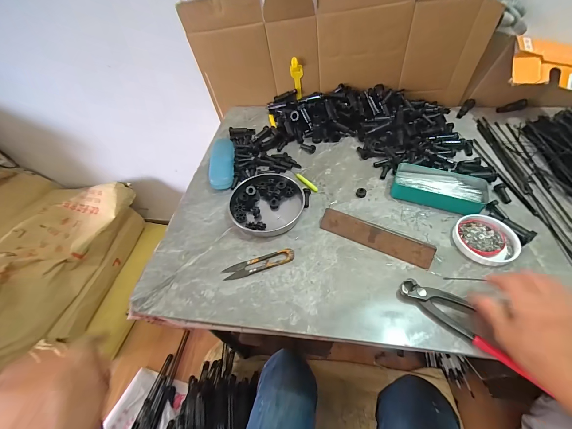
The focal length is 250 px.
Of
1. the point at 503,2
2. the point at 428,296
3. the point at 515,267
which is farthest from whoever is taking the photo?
the point at 503,2

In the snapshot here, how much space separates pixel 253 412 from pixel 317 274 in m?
0.328

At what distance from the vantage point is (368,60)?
0.629 m

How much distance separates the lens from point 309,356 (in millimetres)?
971

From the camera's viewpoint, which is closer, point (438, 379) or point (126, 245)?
point (438, 379)

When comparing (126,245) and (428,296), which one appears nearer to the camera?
(428,296)

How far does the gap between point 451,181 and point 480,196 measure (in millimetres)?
55

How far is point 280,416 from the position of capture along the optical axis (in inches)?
17.59

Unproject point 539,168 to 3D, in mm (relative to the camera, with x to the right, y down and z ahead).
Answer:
(520, -95, 509)

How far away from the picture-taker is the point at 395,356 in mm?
1004

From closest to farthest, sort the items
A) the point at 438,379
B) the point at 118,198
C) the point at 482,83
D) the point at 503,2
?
the point at 503,2, the point at 482,83, the point at 438,379, the point at 118,198

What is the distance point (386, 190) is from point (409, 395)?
1.304ft

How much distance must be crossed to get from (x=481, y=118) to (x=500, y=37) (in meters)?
0.172

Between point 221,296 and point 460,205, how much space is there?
1.471 ft

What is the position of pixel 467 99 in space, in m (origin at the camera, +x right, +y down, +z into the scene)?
(0.485, -0.307, 0.661)

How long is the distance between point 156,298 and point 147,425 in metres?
0.858

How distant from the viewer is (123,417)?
93.2 cm

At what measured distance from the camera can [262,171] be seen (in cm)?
54.1

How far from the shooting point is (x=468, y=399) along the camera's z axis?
87.9 centimetres

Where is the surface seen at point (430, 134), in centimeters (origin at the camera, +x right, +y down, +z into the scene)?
(33.6, -18.7, 57.6)

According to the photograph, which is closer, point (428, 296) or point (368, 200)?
point (428, 296)

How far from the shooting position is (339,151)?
586 mm

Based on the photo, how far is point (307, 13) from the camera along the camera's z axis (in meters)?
0.565
